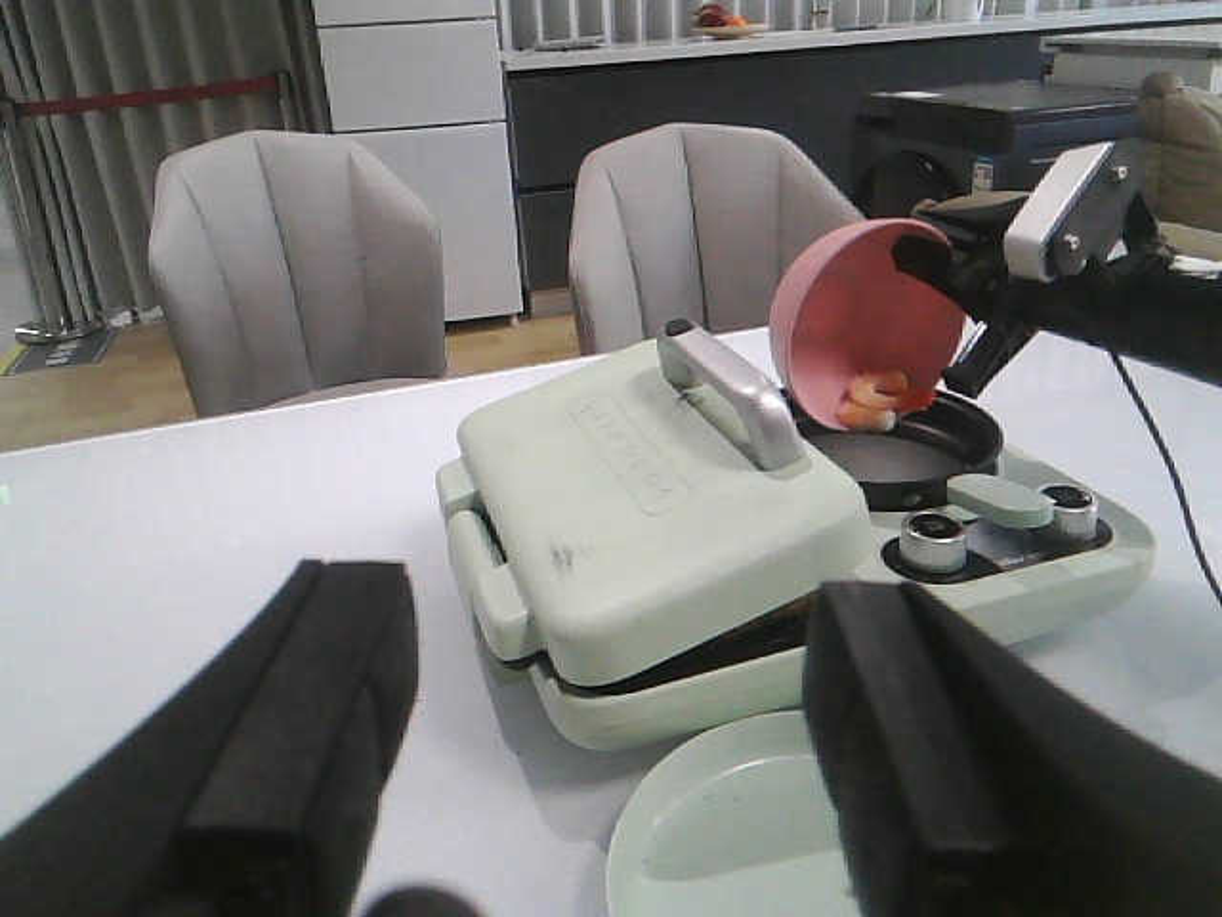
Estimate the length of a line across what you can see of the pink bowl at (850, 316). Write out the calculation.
Actual size ≈ 11.2 cm
Edges: (774, 358), (932, 286)
Size in the image = √((932 − 774)² + (358 − 286)²) = 174 px
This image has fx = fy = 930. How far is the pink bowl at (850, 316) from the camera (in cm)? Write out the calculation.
Depth = focal length × actual size / size in the image = 930 × 11.2 / 174 = 59.9 cm
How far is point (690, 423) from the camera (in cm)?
51.8
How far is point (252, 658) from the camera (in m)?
0.089
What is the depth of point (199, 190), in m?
1.594
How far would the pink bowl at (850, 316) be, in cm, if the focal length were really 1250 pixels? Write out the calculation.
Depth = focal length × actual size / size in the image = 1250 × 11.2 / 174 = 80.5 cm
